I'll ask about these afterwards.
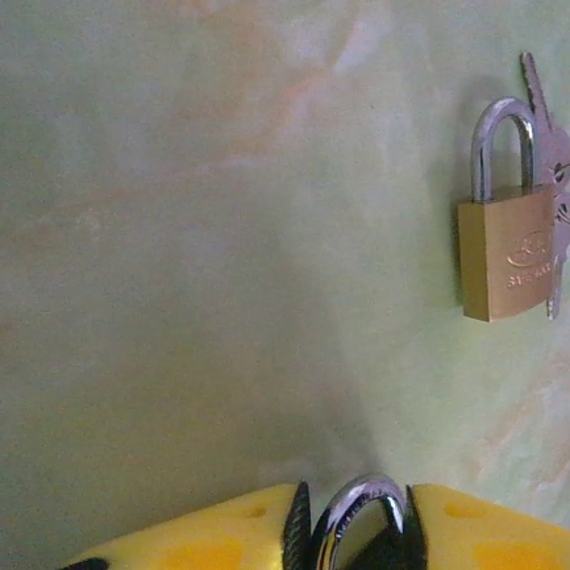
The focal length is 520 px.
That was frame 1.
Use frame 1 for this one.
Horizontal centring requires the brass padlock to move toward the left.
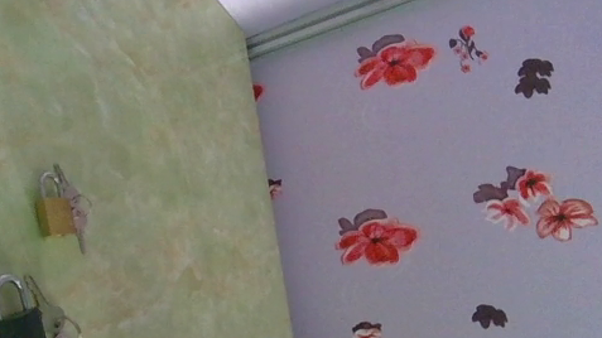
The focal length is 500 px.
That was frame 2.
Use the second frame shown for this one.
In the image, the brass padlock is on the left.
